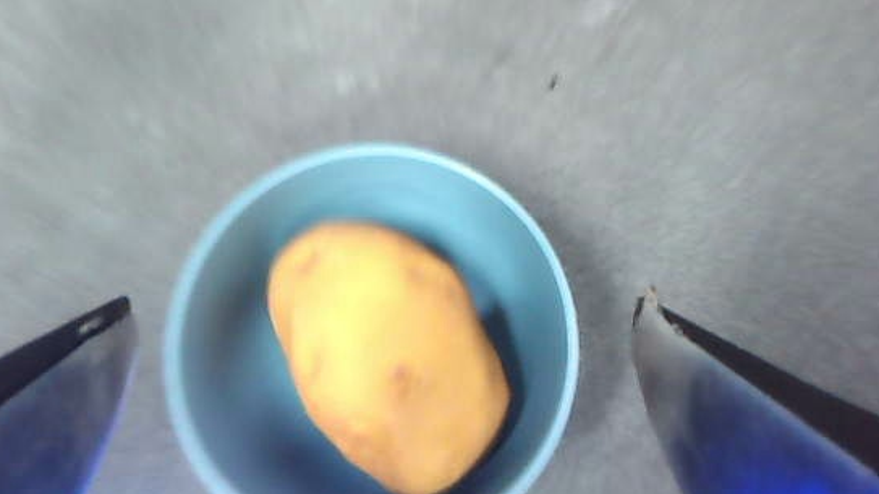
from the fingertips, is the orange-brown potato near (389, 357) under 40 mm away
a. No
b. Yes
a
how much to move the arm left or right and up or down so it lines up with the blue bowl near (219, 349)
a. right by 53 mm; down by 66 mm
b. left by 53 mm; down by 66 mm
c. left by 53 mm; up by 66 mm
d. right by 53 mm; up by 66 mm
b
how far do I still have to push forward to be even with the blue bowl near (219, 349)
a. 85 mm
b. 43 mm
a
